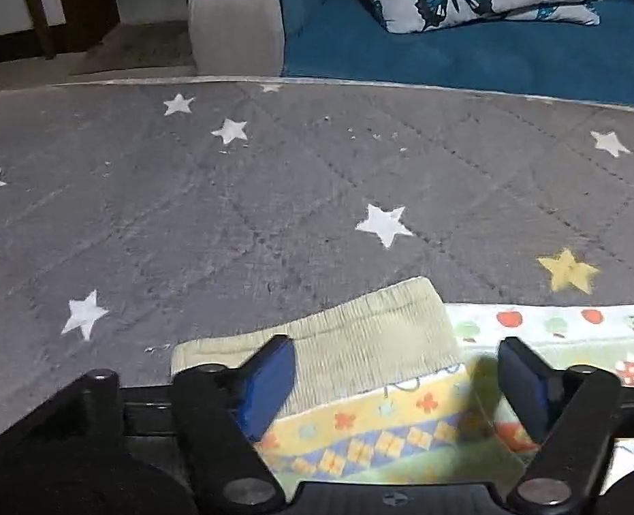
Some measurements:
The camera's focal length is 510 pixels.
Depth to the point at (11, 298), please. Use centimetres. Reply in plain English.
Relative to the camera, the point at (11, 298) sits at a depth of 21.8 centimetres.
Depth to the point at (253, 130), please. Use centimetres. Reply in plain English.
Relative to the camera, the point at (253, 130) sits at a depth of 28.3 centimetres.
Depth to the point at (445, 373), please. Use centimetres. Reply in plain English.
Relative to the camera, the point at (445, 373) sits at a depth of 16.7 centimetres.
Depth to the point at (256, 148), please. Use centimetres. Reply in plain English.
Relative to the camera, the point at (256, 148) sits at a depth of 27.1 centimetres.
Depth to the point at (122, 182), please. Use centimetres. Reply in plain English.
Relative to the camera, the point at (122, 182) sits at a depth of 26.5 centimetres.
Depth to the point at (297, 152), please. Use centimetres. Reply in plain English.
Relative to the camera, the point at (297, 152) sits at a depth of 26.6 centimetres.
